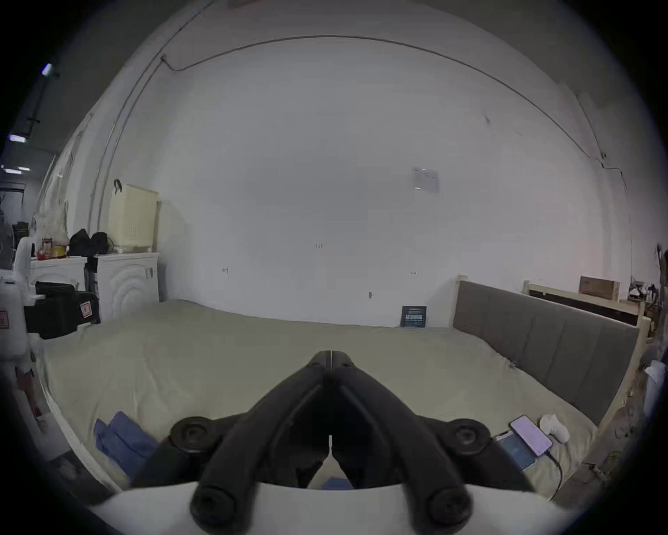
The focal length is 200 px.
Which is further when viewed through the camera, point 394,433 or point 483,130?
point 483,130

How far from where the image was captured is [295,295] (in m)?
1.20

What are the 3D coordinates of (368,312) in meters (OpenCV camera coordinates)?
(0.218, 0.275, 1.201)

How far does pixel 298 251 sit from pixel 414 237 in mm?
728

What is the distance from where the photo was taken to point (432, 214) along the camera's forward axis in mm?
1156

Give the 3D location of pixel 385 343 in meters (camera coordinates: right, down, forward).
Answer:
(0.247, 0.361, 0.882)

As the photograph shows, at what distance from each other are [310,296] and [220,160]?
1188 millimetres

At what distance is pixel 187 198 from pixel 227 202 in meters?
0.41

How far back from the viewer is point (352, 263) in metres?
1.19

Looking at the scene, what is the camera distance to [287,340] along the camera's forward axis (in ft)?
2.81

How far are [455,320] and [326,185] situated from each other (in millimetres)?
1183

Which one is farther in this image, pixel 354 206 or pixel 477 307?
pixel 354 206

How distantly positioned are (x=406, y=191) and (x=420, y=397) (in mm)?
1123

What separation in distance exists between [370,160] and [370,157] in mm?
16

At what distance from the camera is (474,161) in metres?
1.10

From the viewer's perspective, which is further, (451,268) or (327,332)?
(451,268)

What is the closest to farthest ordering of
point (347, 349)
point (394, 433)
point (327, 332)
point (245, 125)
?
point (394, 433)
point (347, 349)
point (327, 332)
point (245, 125)

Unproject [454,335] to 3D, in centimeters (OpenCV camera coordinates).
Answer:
(68.0, 38.1, 94.2)

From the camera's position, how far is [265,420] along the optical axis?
0.168 feet

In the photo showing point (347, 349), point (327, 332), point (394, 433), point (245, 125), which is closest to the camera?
point (394, 433)

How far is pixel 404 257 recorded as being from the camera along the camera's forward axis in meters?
1.18

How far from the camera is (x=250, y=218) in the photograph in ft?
3.89

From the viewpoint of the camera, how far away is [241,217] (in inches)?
46.74
